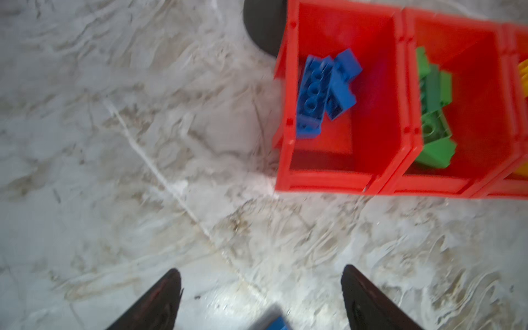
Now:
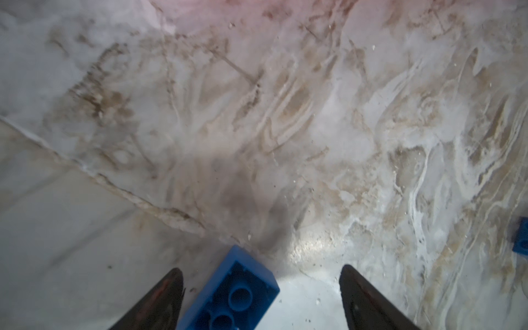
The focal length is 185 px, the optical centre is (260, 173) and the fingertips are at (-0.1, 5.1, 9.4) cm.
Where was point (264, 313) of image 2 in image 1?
out of view
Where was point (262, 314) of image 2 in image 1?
out of view
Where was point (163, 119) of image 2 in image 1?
[262, 238]
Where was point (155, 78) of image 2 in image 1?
[264, 217]
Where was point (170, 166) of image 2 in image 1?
[259, 262]
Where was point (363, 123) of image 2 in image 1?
[365, 264]
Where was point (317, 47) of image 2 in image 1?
[346, 217]
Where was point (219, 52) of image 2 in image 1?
[296, 211]
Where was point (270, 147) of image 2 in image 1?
[310, 265]
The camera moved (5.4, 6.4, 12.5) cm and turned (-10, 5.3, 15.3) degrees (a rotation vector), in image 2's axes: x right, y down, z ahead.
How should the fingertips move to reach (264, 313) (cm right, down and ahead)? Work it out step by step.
Same point in image 1: out of view, so can't triangulate
Depth ~ 10.2 cm
Right of the camera ~ 0.2 cm
Down from the camera ~ 7.2 cm
Offset = (right, down, depth) - fingertips = (0.2, 7.2, 10.2) - (-0.1, 5.1, 9.4) = (0.3, 2.1, 0.8) cm
Between the fingers? no
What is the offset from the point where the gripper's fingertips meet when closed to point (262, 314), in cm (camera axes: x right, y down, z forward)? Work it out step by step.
Same point in image 1: out of view, so can't triangulate
Depth ~ 10.2 cm
Right of the camera ~ 0.1 cm
Down from the camera ~ 7.2 cm
Offset = (right, down, depth) - fingertips = (0.1, 7.2, 10.2) - (-0.1, 5.1, 9.4) = (0.2, 2.1, 0.8) cm
Between the fingers? no
